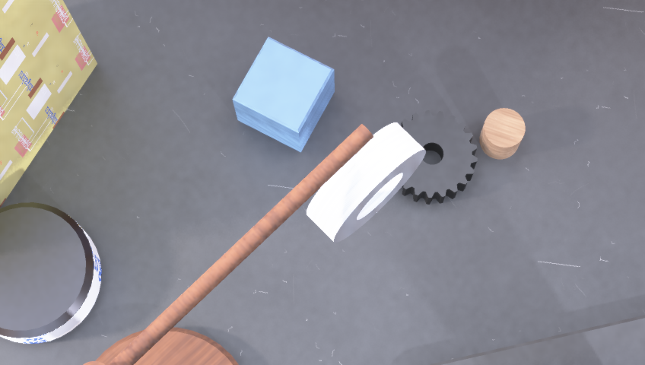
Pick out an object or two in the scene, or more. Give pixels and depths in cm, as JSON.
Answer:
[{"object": "cylinder", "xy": [502, 133], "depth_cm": 81.2}, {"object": "gear", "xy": [449, 152], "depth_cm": 82.0}]

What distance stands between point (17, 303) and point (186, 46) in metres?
0.205

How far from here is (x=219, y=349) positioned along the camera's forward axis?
2.611 ft

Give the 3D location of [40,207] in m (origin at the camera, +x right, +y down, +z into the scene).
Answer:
(-0.175, 0.016, 0.798)

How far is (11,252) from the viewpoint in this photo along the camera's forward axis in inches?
31.14

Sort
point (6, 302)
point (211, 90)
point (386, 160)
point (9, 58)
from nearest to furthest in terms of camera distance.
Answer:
point (386, 160), point (9, 58), point (6, 302), point (211, 90)

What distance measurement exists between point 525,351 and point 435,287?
6.9 centimetres

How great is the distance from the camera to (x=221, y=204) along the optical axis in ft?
2.731

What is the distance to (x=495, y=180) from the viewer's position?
0.834m

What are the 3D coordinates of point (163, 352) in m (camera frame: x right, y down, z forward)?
(-0.099, 0.105, 0.795)

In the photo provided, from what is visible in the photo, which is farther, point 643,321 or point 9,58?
point 643,321

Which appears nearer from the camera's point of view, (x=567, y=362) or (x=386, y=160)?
(x=386, y=160)

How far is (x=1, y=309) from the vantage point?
782 millimetres

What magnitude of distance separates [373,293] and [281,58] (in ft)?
0.522

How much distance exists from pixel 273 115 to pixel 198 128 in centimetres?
7.0

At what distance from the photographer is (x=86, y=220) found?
0.831m

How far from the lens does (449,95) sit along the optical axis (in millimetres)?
849

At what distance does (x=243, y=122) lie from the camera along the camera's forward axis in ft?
2.766
